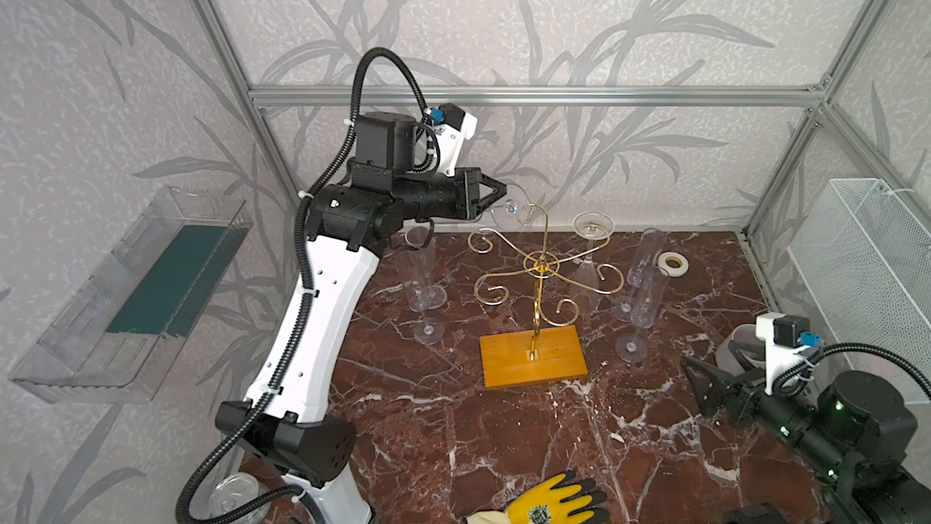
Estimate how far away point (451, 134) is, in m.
0.604
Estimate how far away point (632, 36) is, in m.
0.904
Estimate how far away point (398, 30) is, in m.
0.887
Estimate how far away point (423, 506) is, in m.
0.808
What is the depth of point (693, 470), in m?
0.851
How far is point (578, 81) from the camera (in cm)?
96.9
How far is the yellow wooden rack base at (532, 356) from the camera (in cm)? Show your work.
Edge pixels: (482, 362), (582, 349)
Physical span ~ 21.5 cm
Apparent span = sqrt((582 - 482)**2 + (362 - 349)**2) = 101 px
Focal length ~ 460 px
Depth = focal length * physical span / apparent span = 460 * 21.5 / 101 = 97.9 cm
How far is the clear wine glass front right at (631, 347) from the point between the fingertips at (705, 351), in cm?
36.0
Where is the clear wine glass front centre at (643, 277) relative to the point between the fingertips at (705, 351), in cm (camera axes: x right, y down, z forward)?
1.6, -9.8, 35.5
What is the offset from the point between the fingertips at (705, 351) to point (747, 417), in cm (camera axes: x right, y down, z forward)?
1.9, 6.7, -7.9
